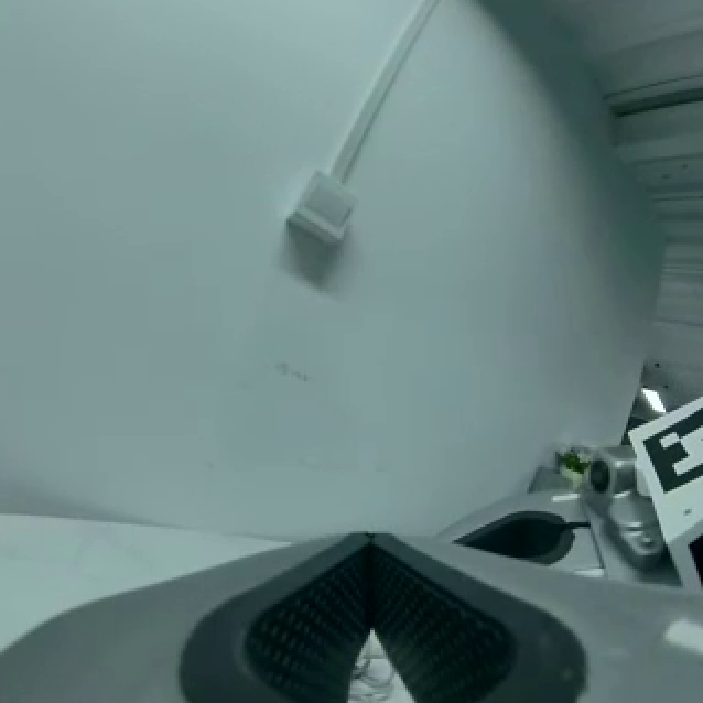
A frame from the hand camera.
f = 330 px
Q: Is the wall box small enough across to fit a 7 inches opening?
Options: No | Yes
A: Yes
Q: depth of the wall box
Options: 18.1 inches | 31.1 inches
A: 18.1 inches
